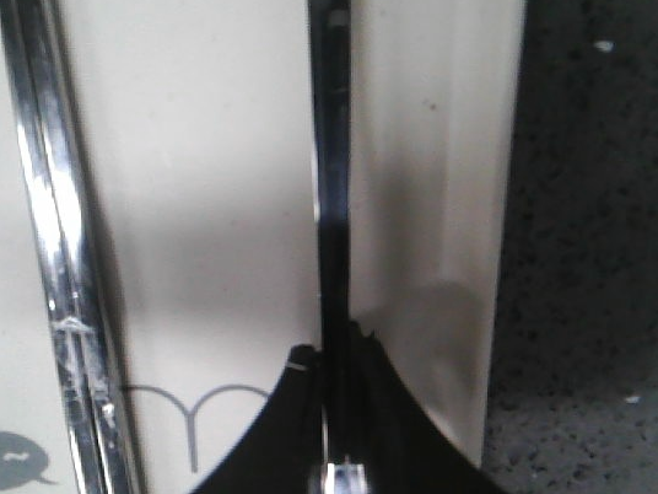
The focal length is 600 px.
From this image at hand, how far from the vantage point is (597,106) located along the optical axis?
0.112 m

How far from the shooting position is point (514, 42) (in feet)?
0.351

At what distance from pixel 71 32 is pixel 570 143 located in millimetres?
94

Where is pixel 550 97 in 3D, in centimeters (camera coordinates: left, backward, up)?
(-4.1, -11.1, 2.8)

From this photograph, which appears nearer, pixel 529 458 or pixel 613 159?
pixel 613 159

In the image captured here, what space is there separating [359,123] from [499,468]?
0.086 metres

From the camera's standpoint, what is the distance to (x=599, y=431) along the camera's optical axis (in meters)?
0.136

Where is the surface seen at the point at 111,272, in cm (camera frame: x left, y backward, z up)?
(4.5, -12.5, -0.5)

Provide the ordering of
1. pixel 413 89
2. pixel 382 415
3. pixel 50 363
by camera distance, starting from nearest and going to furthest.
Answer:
pixel 382 415 < pixel 413 89 < pixel 50 363

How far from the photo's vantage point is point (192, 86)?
111 mm

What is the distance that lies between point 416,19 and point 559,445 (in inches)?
3.83

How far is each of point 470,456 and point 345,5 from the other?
0.099m

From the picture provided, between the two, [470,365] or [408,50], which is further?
[470,365]

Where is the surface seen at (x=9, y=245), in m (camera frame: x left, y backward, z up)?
(0.065, -0.124, 0.000)

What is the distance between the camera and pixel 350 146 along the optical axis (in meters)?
0.113

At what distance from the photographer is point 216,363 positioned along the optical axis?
13.2cm

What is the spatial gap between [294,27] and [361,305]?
0.183 ft

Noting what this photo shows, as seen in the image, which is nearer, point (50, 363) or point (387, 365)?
point (387, 365)

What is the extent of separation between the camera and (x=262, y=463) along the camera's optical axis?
0.076 m

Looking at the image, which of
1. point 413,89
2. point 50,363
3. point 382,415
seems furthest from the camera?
point 50,363

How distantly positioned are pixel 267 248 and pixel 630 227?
72 millimetres

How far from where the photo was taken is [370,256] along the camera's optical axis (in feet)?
0.398

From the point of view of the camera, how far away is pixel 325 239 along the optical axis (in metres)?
0.118
